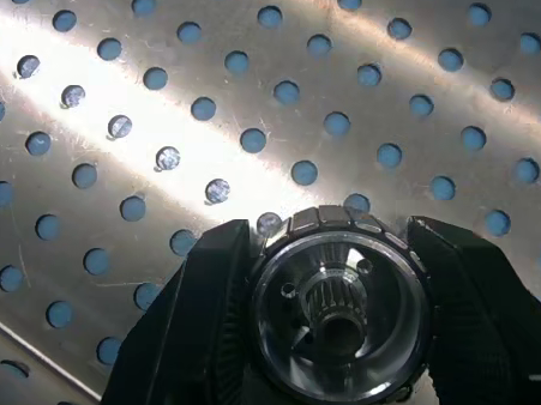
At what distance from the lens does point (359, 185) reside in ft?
0.41

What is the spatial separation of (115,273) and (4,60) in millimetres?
69

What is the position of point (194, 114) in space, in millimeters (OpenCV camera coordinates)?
(-21, -24, 129)

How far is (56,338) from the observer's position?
120 mm

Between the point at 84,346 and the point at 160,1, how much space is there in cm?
9.6

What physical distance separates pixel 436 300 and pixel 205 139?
7.3cm

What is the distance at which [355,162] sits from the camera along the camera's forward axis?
5.01 inches

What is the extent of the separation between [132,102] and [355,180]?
0.06 meters

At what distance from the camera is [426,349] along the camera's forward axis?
0.09 metres

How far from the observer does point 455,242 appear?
0.265 ft

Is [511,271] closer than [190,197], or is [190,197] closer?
[511,271]

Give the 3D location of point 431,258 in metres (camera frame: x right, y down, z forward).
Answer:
(0.029, 0.010, 0.087)

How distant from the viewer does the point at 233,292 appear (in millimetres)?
77

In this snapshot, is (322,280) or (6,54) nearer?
(322,280)

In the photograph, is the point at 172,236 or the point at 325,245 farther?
the point at 172,236

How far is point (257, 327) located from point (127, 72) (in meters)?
0.08

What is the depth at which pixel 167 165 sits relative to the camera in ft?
0.42

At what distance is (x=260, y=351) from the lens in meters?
0.09

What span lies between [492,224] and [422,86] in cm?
4.2

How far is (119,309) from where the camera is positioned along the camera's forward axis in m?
0.12

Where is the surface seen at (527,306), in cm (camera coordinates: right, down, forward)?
(3.5, 1.4, 6.6)
